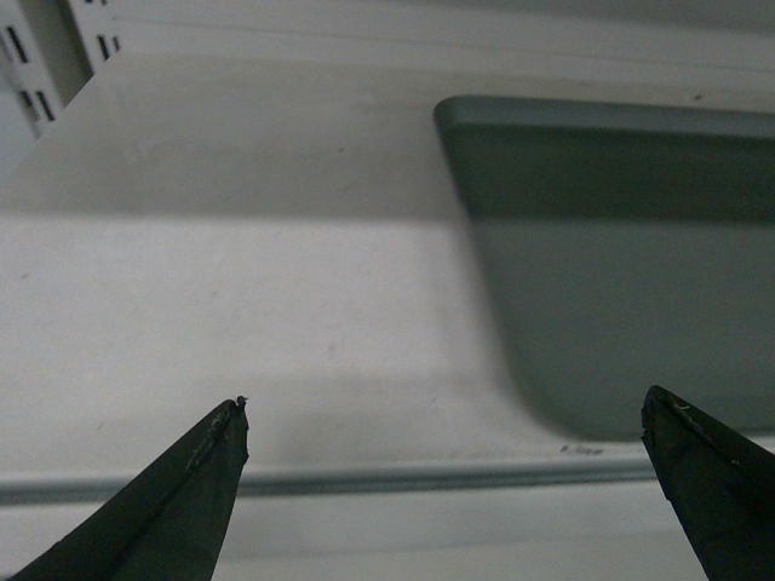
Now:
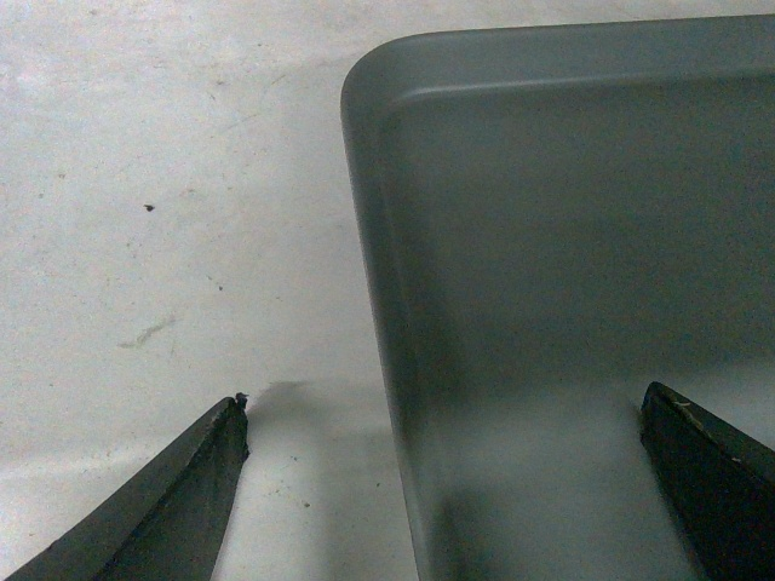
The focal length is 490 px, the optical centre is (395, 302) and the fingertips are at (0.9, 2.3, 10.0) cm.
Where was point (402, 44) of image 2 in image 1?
[461, 97]
